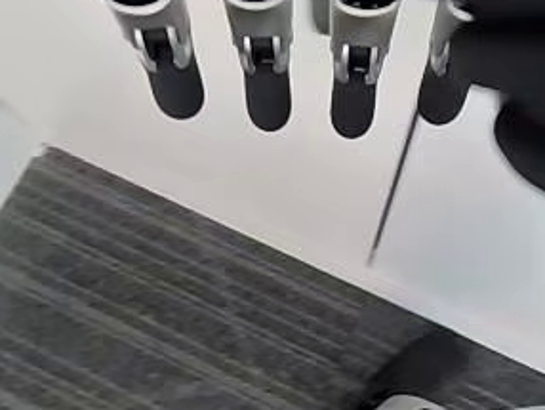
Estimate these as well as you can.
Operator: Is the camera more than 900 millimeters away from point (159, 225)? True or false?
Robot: False
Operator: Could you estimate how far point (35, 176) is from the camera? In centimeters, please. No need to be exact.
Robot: ~73 centimeters
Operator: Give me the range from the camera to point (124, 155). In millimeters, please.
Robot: ~637 millimeters
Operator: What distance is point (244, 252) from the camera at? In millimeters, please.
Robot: ~664 millimeters
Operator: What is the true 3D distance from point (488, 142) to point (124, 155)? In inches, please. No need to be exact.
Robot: ~17 inches
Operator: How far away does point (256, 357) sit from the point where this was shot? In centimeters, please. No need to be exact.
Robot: ~63 centimeters
